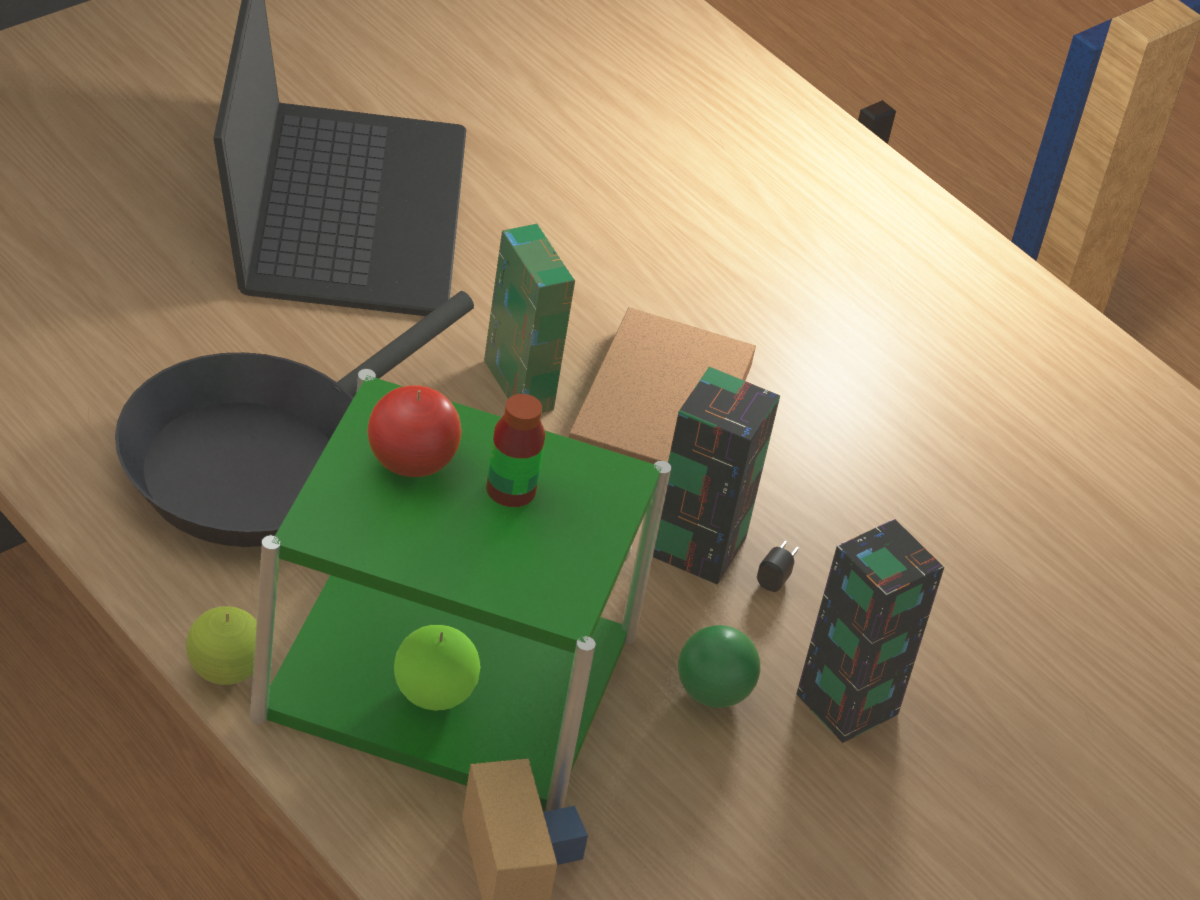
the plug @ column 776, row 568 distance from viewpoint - 2.6 metres.
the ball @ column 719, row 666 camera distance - 2.5 metres.
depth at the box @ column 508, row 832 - 2.3 metres.
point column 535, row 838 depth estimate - 2.3 metres.
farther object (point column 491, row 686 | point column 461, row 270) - Point column 461, row 270.
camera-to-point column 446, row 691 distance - 2.4 metres.
